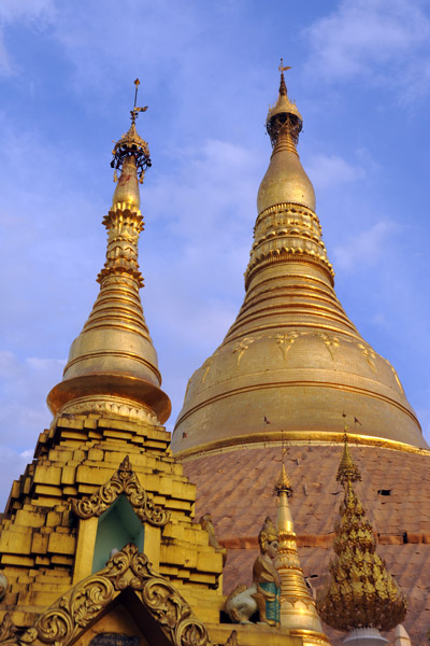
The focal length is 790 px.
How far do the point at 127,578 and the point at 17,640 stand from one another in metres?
0.88

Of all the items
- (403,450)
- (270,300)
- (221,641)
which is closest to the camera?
(221,641)

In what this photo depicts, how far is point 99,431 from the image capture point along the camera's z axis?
37.8ft

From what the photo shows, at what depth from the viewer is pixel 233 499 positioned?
14.7m

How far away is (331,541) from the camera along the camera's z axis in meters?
12.6

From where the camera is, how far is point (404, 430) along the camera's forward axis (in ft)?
66.1

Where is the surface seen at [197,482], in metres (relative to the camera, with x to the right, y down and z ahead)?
(-0.36, 3.21, 15.94)

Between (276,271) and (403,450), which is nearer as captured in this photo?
(403,450)

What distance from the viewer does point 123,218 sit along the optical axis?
17766 mm

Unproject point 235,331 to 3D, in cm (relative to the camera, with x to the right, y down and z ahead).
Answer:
(61, 24, 2314)

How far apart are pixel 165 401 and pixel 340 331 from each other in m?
9.70

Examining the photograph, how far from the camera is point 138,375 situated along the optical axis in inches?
528

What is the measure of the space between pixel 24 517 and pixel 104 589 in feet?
12.0

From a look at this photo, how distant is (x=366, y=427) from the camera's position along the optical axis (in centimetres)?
1900

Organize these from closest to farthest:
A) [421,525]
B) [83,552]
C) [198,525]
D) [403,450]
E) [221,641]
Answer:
1. [221,641]
2. [83,552]
3. [198,525]
4. [421,525]
5. [403,450]

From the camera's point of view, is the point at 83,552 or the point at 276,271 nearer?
the point at 83,552

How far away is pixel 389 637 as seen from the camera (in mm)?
10000

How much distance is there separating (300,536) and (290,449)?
461 centimetres

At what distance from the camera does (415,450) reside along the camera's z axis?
19188 millimetres

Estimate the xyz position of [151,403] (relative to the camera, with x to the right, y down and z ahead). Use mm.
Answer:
(-1075, 1346, 13328)

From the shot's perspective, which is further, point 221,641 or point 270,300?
point 270,300

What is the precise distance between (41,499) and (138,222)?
912 cm

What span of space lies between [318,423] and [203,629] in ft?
43.5
